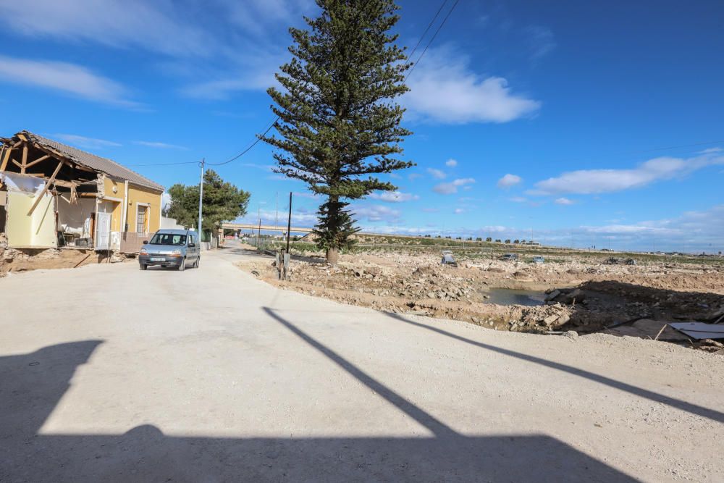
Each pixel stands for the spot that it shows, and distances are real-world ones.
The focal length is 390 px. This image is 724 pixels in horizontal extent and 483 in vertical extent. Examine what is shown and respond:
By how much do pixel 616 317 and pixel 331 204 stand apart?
52.7 ft

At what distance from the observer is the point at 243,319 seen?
8469 mm

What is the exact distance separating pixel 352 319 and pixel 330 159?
15.7m

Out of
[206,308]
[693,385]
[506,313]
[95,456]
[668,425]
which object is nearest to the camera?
[95,456]

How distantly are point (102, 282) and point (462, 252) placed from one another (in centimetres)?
7154

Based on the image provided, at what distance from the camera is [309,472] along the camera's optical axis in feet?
9.64

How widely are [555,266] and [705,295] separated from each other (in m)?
30.5

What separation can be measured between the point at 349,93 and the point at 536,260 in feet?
139

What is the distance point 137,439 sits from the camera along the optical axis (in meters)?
3.32

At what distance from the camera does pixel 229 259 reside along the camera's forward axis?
2728 cm

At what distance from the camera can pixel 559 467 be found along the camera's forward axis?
3152mm

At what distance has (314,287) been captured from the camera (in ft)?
52.2

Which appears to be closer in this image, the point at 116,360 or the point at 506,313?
the point at 116,360

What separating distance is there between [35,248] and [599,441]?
21.5 meters

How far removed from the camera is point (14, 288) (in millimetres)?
11188

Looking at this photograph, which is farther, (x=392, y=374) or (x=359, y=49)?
(x=359, y=49)

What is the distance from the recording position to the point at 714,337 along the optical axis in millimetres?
7973

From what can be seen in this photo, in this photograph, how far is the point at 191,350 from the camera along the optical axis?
5953 mm

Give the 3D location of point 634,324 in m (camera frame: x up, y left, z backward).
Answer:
(-2.32, -7.58, -10.77)

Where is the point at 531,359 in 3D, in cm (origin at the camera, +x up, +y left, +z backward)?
(-194, -278, -636)

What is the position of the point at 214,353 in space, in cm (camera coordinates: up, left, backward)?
(-170, 225, -590)

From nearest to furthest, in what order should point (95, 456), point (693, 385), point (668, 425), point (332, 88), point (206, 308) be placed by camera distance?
point (95, 456), point (668, 425), point (693, 385), point (206, 308), point (332, 88)
